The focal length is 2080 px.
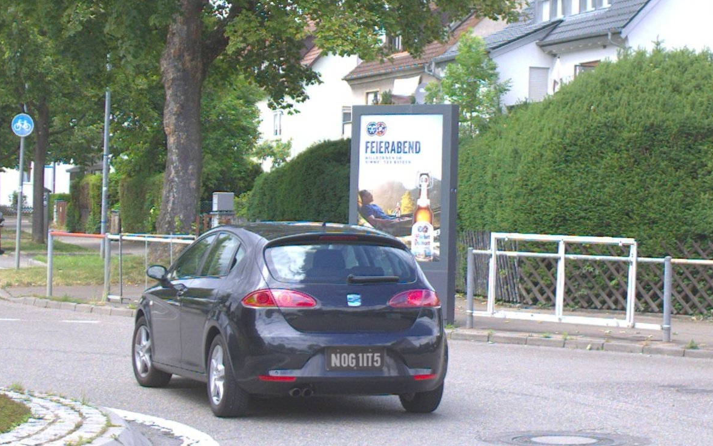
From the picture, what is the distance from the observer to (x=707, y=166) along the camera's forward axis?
84.9 ft

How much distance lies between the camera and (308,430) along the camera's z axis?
14.9 metres

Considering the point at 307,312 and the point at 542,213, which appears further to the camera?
the point at 542,213

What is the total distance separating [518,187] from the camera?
27679 millimetres

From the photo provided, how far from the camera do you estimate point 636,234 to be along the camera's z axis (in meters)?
26.3

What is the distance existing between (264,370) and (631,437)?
264cm

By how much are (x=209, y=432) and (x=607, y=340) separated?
9127 millimetres

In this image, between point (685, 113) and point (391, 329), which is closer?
point (391, 329)

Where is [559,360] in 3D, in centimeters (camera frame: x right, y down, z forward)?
(209, 141, 2148)

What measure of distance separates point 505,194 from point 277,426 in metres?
13.5

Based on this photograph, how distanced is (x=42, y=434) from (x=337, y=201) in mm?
26800

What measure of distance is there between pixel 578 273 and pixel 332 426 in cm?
850

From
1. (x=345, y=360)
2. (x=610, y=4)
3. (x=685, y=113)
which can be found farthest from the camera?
(x=610, y=4)

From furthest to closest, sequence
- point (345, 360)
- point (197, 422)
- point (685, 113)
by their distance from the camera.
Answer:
point (685, 113), point (197, 422), point (345, 360)

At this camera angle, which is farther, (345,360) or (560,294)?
(560,294)

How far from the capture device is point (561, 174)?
87.7 feet

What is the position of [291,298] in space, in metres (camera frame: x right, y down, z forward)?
(-0.46, 0.53, 14.67)

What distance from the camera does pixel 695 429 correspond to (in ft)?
50.3

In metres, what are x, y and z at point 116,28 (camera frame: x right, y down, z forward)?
(-4.63, -3.72, 39.80)

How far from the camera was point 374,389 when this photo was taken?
48.0 feet

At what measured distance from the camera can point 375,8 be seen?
33002 mm

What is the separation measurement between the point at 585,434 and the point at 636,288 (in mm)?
11818

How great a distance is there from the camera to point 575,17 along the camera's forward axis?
6935 centimetres
